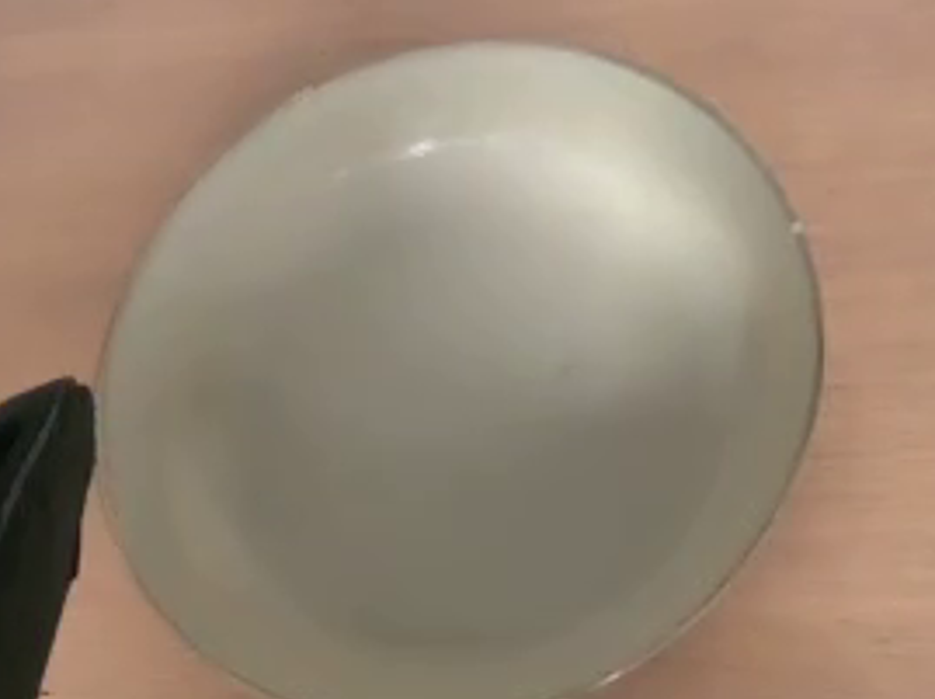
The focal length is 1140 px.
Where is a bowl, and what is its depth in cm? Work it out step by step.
Position in the image: (464, 349)
Edge pixels: (197, 649), (723, 123)
Size in pixels = sqrt((723 - 197)**2 + (649 - 123)**2) = 744 px
Actual size ~ 14.9 cm
Depth = focal length * actual size / size in pixels = 1140 * 14.9 / 744 = 22.8 cm
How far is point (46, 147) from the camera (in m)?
0.310
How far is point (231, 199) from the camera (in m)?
0.274
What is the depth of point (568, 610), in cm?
22.3
